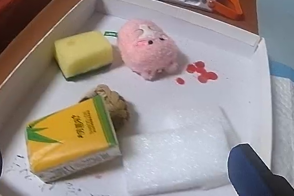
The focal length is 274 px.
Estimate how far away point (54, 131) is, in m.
0.216
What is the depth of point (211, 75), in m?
0.328
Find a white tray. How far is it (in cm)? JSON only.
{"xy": [262, 66], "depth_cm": 30.6}
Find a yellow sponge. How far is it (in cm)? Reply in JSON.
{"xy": [84, 52], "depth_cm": 29.6}
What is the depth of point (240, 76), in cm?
33.2
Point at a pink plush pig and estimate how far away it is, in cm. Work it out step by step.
Position in the image: (150, 53)
Endpoints: (121, 26), (170, 73)
Apparent span = sqrt((170 - 121)^2 + (73 - 26)^2) = 68 px
Actual span ≈ 8.0 cm
Depth = focal length * actual span / apparent span = 274 * 8.0 / 68 = 32.2 cm
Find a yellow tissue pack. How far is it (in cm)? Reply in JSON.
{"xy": [72, 140], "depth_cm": 20.8}
